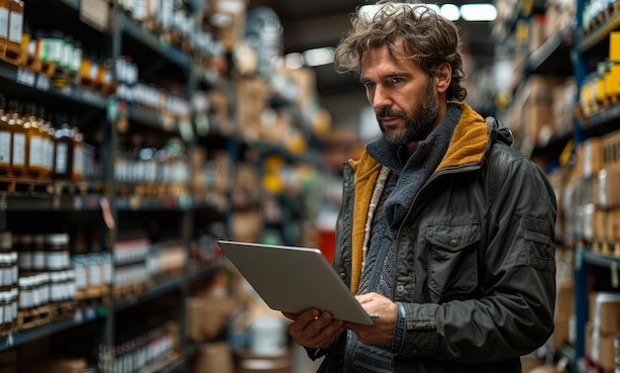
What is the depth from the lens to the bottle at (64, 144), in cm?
279.3
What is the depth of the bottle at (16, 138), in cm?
241.8
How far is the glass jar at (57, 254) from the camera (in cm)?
272.7
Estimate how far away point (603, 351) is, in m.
2.900
